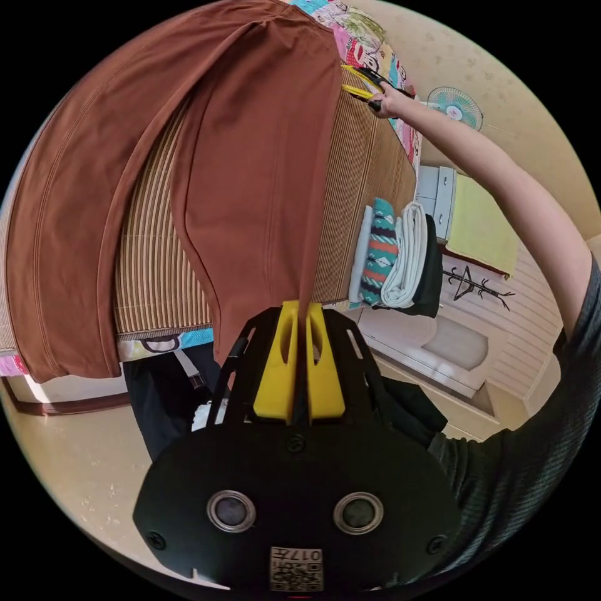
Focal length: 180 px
How much extra depth does pixel [462, 317] have over pixel [193, 272]?
A: 275.9 cm
B: 135.4 cm
C: 562.5 cm
B

Q: distance between pixel [412, 243] and pixel [193, 272]?
A: 53.1 cm
B: 75.3 cm
A

How far apart are pixel [462, 317] and pixel [327, 218] in real space, point to point?
A: 49.5 cm
B: 460.1 cm
C: 218.8 cm
D: 104.1 cm
C

Which is nearer to the camera, would you say: pixel [456, 268] or pixel [352, 376]?
A: pixel [456, 268]
B: pixel [352, 376]
B

How much farther from the viewer is pixel [412, 243] than pixel [180, 196]?
A: 40.4 cm
B: 62.1 cm
C: 26.3 cm
C

